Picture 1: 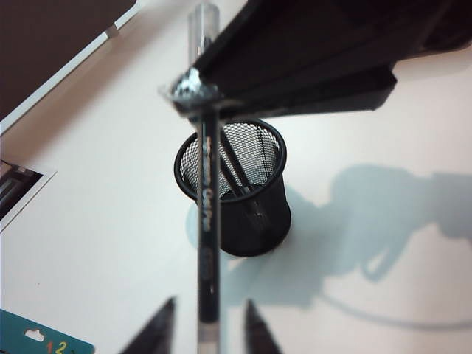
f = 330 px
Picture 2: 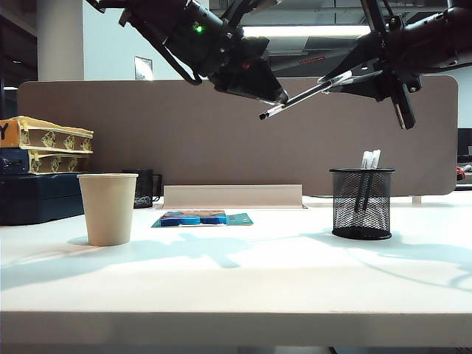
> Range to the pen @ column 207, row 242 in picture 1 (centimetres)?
12.0
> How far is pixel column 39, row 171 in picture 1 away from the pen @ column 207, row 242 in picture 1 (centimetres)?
41.7
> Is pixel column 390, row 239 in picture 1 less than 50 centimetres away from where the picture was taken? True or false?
true
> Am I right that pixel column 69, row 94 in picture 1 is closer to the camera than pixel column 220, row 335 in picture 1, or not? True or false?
false
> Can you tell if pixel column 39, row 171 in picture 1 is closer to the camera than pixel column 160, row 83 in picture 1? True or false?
true
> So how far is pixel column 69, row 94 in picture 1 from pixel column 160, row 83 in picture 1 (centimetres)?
16.1
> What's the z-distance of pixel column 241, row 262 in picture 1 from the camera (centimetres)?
31.4
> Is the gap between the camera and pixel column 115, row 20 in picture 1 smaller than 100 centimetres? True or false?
true
